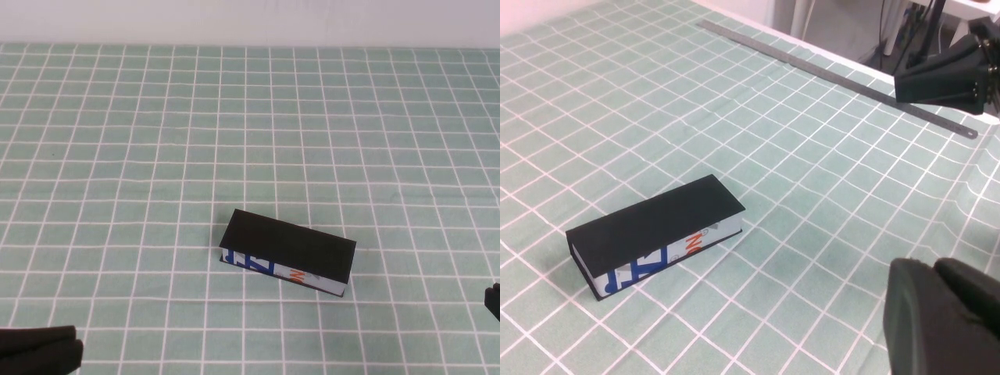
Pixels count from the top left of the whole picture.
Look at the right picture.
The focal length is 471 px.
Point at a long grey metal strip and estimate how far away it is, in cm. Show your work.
Pixel: (812, 66)
Opposite edges: (700, 22), (977, 136)
Apparent span = √((977 − 700)² + (136 − 22)²) = 300 px
Real span ≈ 52.2 cm
Distance from the camera = focal length × real span ÷ apparent span = 471 × 52.2 ÷ 300 = 82.0 cm
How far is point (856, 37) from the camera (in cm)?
221.1
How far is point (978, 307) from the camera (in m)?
0.086
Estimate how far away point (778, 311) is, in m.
0.457
